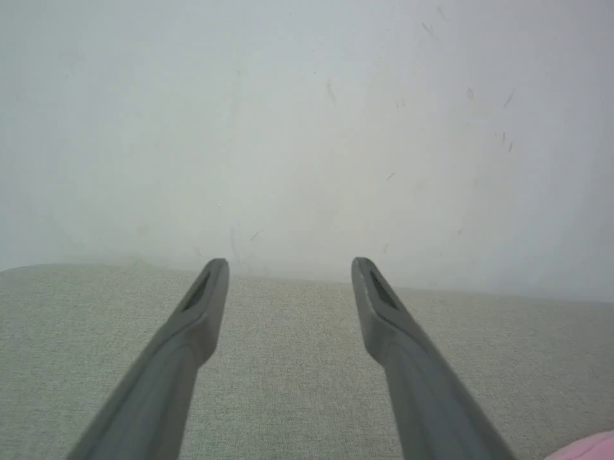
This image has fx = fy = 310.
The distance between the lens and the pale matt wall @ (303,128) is 44.8 centimetres.
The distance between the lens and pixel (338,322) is 32.9 centimetres.
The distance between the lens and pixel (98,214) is 47.7 centimetres.
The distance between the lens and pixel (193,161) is 45.4 centimetres.
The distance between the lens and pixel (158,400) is 5.9 centimetres.
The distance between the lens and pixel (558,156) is 50.4 centimetres.
